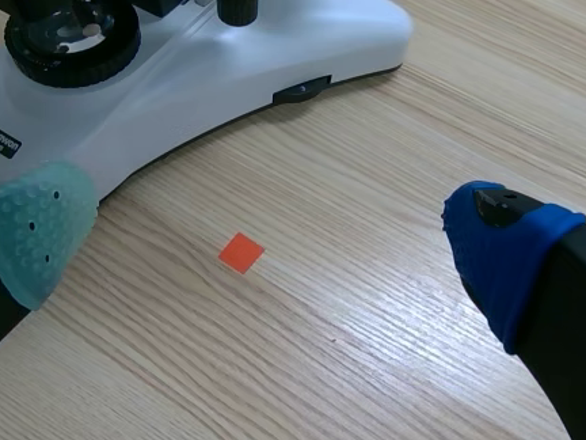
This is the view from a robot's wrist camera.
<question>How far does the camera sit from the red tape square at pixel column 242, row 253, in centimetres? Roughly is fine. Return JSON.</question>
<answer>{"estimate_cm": 31}</answer>
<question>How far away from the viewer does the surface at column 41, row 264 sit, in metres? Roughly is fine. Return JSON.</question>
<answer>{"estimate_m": 0.11}</answer>
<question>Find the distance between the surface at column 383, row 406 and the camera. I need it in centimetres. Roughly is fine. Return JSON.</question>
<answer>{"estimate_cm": 27}</answer>
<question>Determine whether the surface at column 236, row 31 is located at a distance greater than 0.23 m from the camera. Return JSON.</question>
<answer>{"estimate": true}</answer>
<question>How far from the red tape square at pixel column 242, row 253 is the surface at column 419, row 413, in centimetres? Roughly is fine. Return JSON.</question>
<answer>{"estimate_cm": 13}</answer>
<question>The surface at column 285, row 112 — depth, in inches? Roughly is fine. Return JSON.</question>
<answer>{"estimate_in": 14}</answer>
